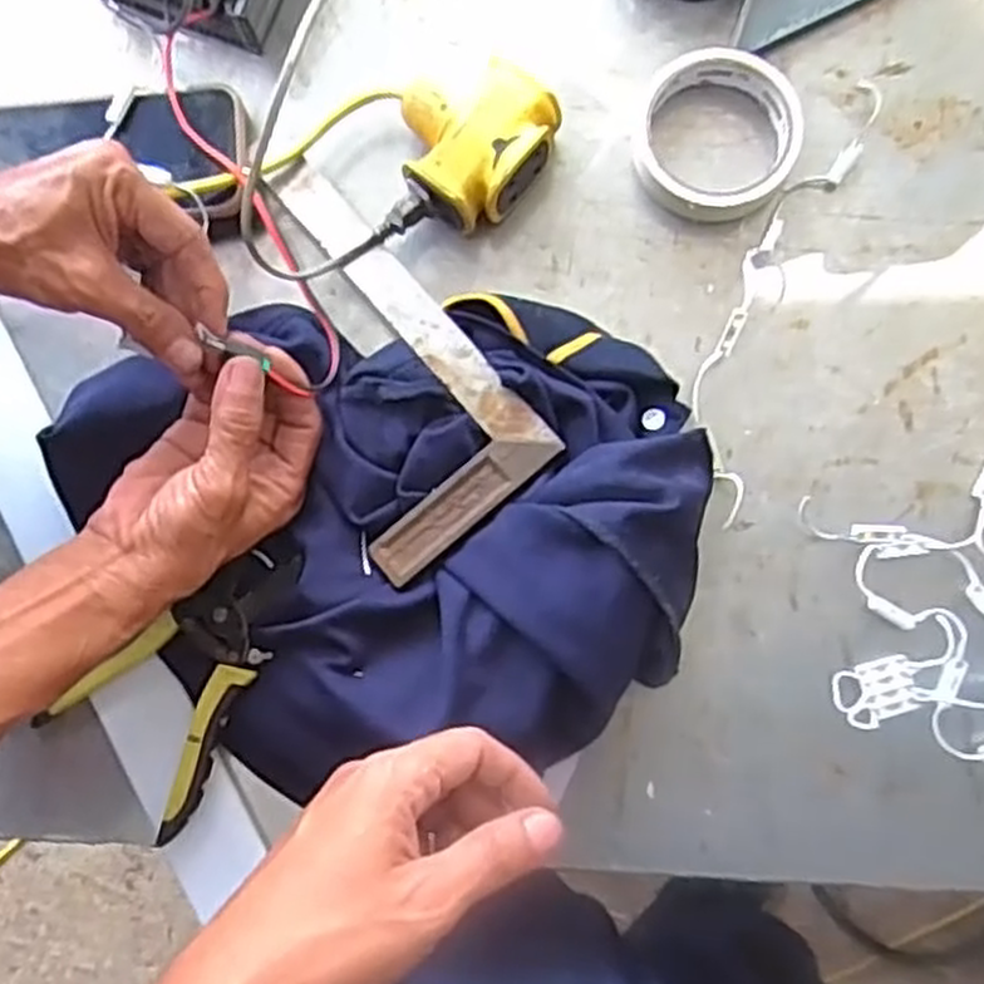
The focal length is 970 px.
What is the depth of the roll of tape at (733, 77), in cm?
54.9
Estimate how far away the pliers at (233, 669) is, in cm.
51.7
